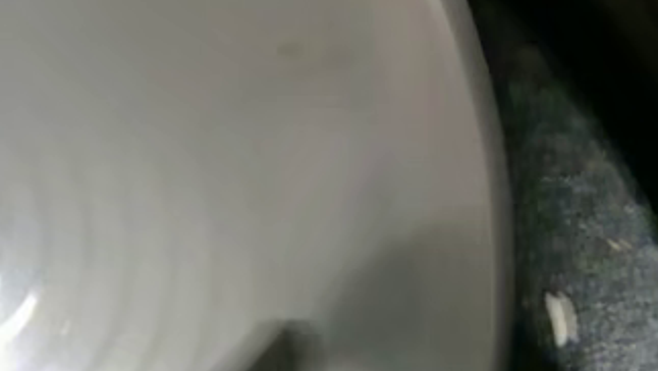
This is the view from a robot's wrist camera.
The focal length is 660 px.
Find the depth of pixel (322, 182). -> 9.4 cm
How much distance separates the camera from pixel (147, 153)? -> 10.1 cm
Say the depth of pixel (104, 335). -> 10.9 cm
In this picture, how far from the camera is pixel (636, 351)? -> 9.6 cm
